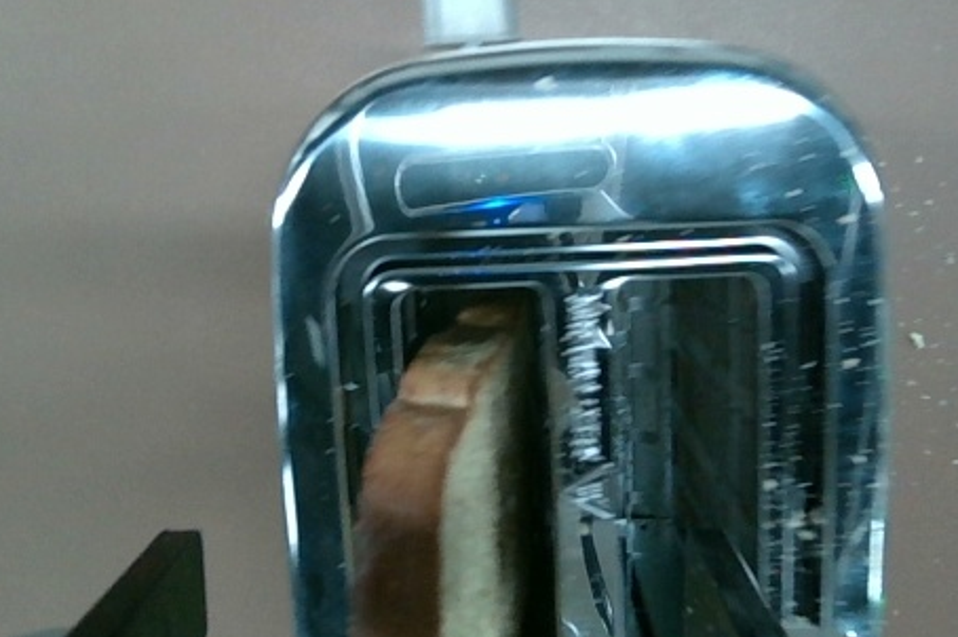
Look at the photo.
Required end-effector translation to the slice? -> Left: 0.2 cm / down: 0.6 cm / back: 0.4 cm.
